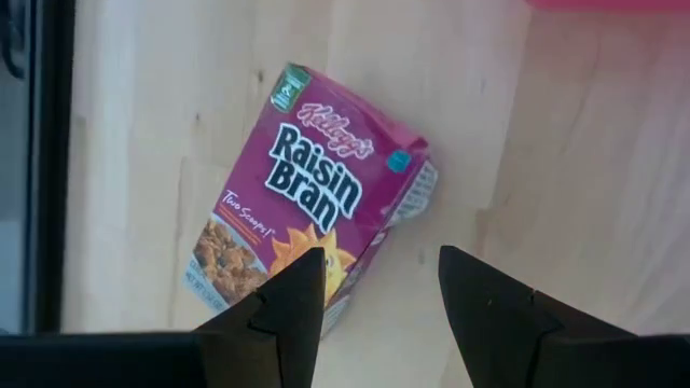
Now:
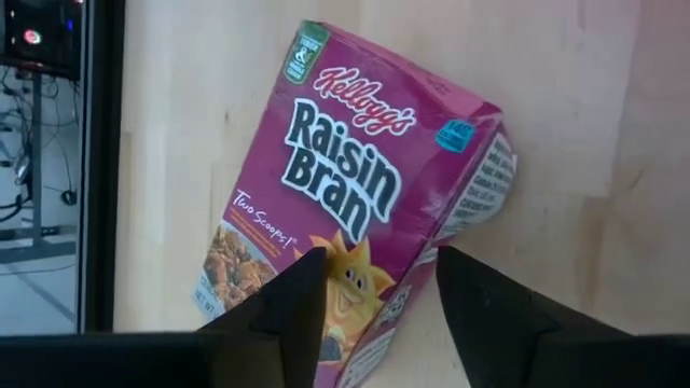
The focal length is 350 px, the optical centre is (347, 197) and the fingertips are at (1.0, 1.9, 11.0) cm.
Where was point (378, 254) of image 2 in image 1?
[343, 240]
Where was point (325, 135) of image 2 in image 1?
[304, 153]
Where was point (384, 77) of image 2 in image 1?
[351, 115]
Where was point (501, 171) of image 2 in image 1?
[427, 184]
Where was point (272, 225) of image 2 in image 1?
[255, 219]
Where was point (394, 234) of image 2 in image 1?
[355, 227]
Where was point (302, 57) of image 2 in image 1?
[287, 92]
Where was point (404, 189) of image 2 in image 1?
[364, 196]
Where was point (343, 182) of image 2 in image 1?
[317, 188]
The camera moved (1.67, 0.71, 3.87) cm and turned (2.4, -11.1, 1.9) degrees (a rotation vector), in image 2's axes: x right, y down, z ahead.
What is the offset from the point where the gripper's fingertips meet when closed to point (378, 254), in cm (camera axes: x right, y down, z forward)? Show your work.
Same point in image 1: (343, 240)
Lens distortion: small
With the camera's turn undone = (343, 240) rotated by (-2.4, 11.1, -1.9) degrees = (413, 255)
Disparity in x = 413 − 378 = 35 px
Pixels from centre = 413 − 347 = 66 px
Depth = (focal length × move right − pixels from centre × move ahead) ÷ disparity = (350 × 1.67 − 66 × 3.87) ÷ 35 = (584.5 − 255.42) ÷ 35 = 329.08 ÷ 35 = 9.4 cm
Right of the camera = (x − centre x) × depth ÷ focal length = (378 − 347) × 9.4 ÷ 350 = 0.8 cm
Down from the camera = (y − centre y) × depth ÷ focal length = (254 − 197) × 9.4 ÷ 350 = 1.5 cm
Offset = (right, down, depth) − fingertips = (0.8, 1.5, 9.4) − (1.0, 1.9, 11.0) = (-0.2, -0.4, -1.6) cm
Is that point where the fingertips would close? yes
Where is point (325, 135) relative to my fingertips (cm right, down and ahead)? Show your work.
Same point in image 1: (304, 153)
Lens distortion: small
With the camera's turn undone = (304, 153) rotated by (-2.4, 11.1, -1.9) degrees = (371, 168)
Disparity in x = 371 − 325 = 46 px
Pixels from centre = 371 − 347 = 24 px
Depth = (focal length × move right − pixels from centre × move ahead) ÷ disparity = (350 × 1.67 − 24 × 3.87) ÷ 46 = (584.5 − 92.88) ÷ 46 = 491.62 ÷ 46 = 10.7 cm
Right of the camera = (x − centre x) × depth ÷ focal length = (325 − 347) × 10.7 ÷ 350 = -0.7 cm
Down from the camera = (y − centre y) × depth ÷ focal length = (135 − 197) × 10.7 ÷ 350 = -1.9 cm
Offset = (right, down, depth) − fingertips = (-0.7, -1.9, 10.7) − (1.0, 1.9, 11.0) = (-1.7, -3.8, -0.3) cm
Is that point where the fingertips would close? no
